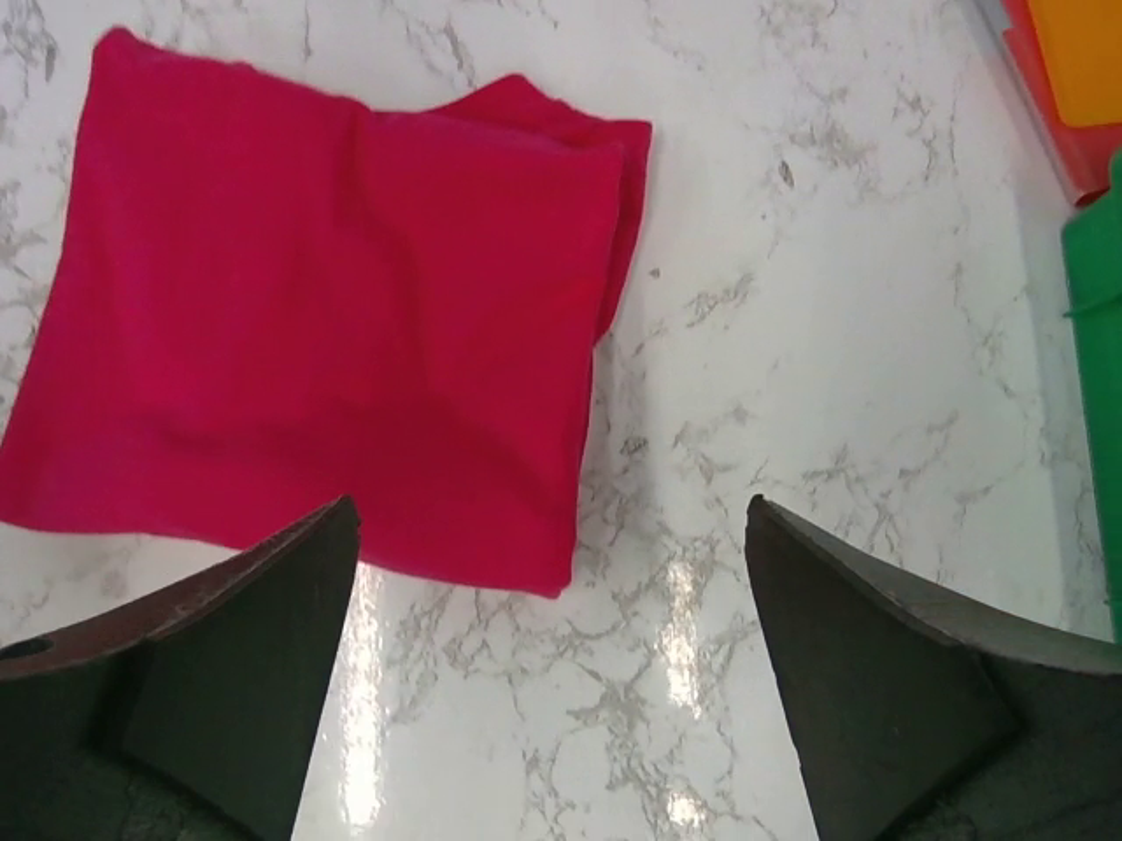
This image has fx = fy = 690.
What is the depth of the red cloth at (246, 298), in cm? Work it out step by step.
Real size ≈ 23.7 cm
Edge pixels: (56, 274), (594, 344)
Size in pixels = √((594 - 56)² + (344 - 274)²) = 543 px
Distance from the camera = focal length × real size / size in pixels = 690 × 23.7 / 543 = 30.1 cm
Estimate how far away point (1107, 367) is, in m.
0.286
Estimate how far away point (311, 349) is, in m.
0.293
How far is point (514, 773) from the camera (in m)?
0.292
